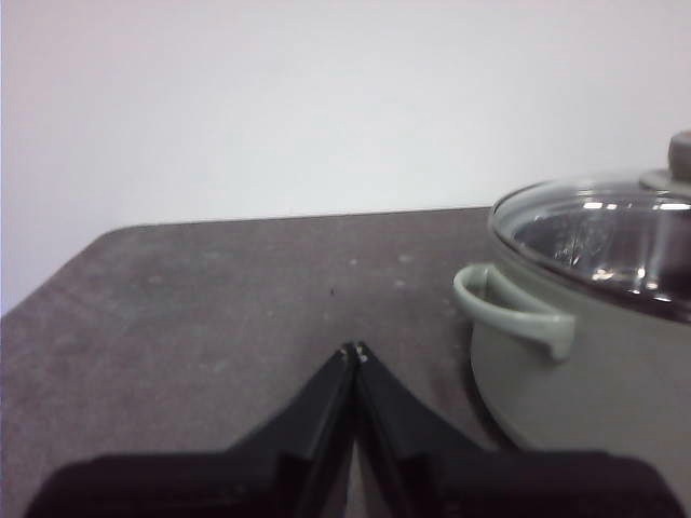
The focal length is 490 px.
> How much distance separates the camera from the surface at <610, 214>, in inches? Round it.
roughly 15in
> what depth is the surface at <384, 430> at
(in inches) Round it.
roughly 3in
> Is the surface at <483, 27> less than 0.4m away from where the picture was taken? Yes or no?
no
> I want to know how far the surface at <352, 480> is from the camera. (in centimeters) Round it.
roughly 30cm
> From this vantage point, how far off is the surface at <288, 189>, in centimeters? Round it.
roughly 79cm
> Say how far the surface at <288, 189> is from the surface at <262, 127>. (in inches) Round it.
roughly 4in
